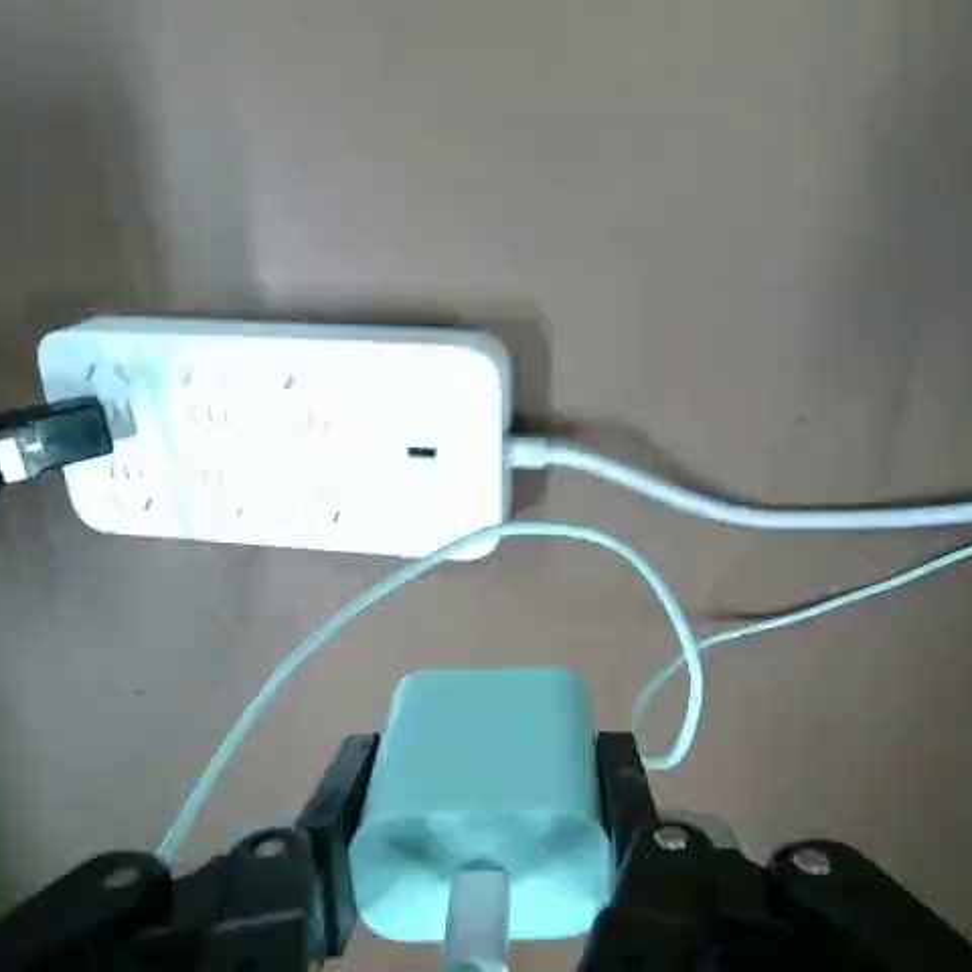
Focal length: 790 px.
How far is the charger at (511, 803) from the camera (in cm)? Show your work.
Actual size ≈ 3.8 cm
Edges: (363, 810), (600, 800)
Apparent size = √((600 - 363)² + (810 - 800)²) = 237 px
Distance = focal length × actual size / apparent size = 790 × 3.8 / 237 = 12.7 cm
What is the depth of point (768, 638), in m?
0.350
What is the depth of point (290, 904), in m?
0.097
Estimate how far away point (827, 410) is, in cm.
30.6
